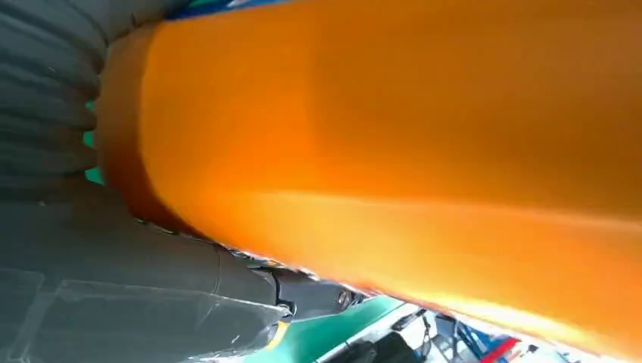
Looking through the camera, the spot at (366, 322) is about 75.8 centimetres away.
